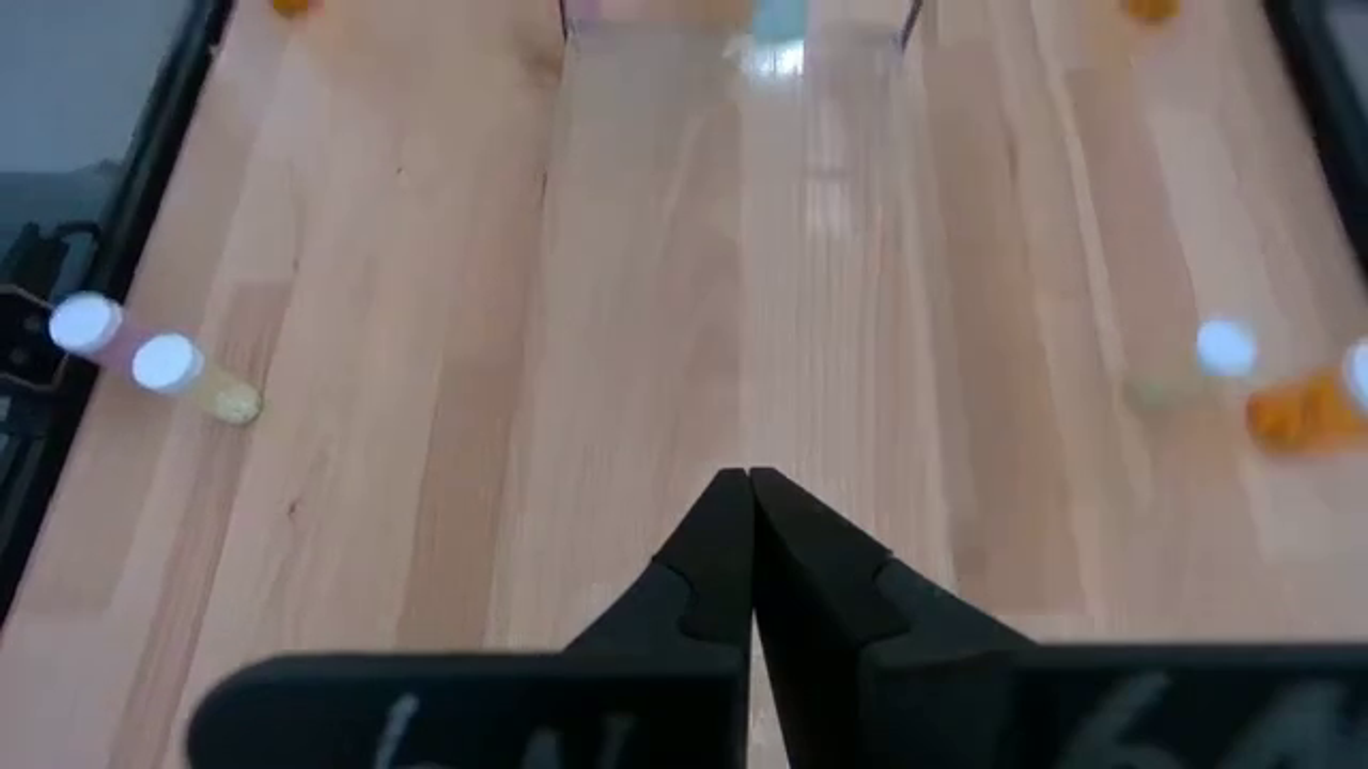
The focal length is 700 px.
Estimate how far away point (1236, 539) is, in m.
0.349
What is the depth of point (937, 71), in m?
0.456
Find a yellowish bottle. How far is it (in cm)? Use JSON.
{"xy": [174, 370], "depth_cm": 31.4}
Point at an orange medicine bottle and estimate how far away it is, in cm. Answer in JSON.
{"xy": [1304, 415], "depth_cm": 33.6}
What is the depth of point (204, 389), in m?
0.332
